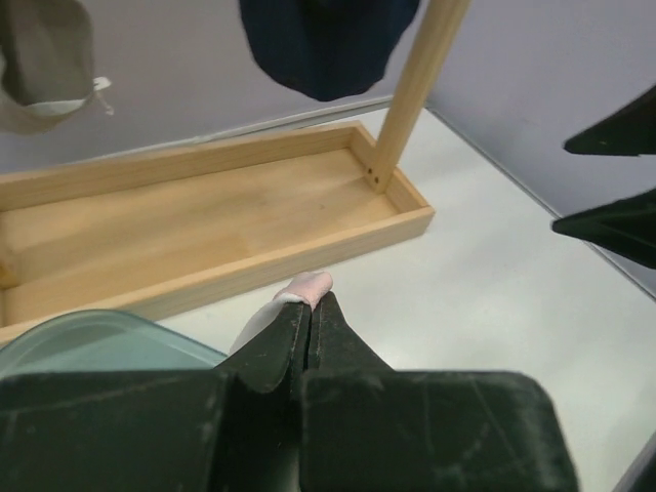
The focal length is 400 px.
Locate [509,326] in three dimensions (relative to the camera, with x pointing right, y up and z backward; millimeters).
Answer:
(251, -105, -560)

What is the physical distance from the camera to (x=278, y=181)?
642 millimetres

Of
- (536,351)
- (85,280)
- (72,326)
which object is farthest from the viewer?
(536,351)

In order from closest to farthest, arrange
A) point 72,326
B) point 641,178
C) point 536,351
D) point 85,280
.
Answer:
point 72,326, point 85,280, point 536,351, point 641,178

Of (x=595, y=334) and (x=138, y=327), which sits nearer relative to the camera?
(x=138, y=327)

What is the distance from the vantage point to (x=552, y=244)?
688mm

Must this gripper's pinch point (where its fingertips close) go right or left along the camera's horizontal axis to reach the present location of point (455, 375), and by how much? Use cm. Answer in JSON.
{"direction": "right", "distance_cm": 1.6}

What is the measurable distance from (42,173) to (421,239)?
53.2 centimetres

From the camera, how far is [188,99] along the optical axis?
2.067 ft

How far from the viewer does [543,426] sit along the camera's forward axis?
31 millimetres

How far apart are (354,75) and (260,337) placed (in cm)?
44.3

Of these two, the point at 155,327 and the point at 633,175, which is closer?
the point at 155,327

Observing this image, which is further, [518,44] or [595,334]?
[518,44]

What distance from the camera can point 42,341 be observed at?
36.0cm

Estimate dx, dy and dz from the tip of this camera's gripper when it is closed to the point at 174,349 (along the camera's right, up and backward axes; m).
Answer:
(-0.145, -0.078, -0.236)

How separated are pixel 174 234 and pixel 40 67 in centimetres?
23.1

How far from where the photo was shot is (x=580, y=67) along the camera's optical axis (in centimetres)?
67.8

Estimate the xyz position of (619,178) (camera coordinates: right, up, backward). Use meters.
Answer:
(0.503, 0.127, -0.691)

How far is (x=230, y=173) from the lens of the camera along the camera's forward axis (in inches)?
24.90

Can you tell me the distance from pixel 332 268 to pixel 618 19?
587 millimetres

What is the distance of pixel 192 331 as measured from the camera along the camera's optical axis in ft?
1.531

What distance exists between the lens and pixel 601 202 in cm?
73.0

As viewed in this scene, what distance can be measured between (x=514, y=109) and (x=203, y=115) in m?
0.598

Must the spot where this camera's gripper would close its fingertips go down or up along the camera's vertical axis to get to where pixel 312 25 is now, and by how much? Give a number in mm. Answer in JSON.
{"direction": "up", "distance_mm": 262}

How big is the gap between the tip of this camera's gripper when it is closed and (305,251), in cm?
36.3

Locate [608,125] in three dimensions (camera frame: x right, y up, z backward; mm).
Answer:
(232, 106, -332)

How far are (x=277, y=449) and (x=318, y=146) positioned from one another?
0.670 metres
